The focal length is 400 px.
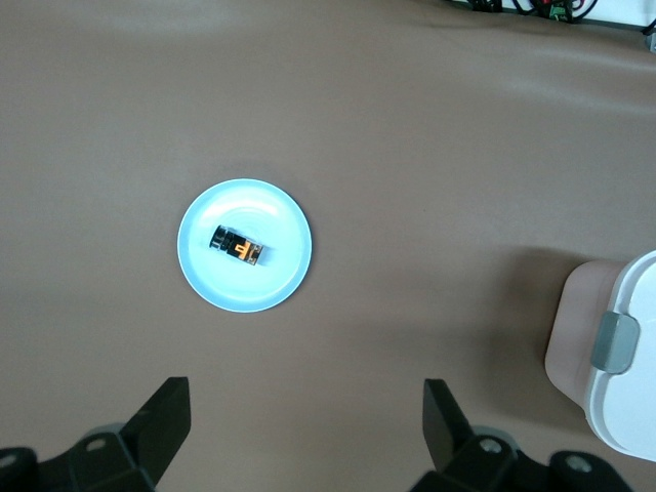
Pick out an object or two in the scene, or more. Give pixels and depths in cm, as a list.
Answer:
- switch (237, 247): 53.0 cm

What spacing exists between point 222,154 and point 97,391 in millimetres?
387

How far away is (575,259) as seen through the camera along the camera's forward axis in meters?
0.582

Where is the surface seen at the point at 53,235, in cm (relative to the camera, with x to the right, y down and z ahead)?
(-39.5, -2.2, 56.1)

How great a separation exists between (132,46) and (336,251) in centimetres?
40.7

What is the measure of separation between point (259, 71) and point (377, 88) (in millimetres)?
169

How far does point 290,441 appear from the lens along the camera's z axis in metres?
0.580

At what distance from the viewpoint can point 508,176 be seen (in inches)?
22.60

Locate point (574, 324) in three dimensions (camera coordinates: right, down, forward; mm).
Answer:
(320, 97, 519)

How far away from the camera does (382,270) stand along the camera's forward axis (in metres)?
0.575

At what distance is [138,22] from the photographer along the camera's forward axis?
0.552m

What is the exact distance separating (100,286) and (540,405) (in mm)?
667

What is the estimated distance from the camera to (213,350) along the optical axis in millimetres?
573

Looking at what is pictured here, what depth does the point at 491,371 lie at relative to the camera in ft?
1.917

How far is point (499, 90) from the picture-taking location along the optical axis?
1.866 feet
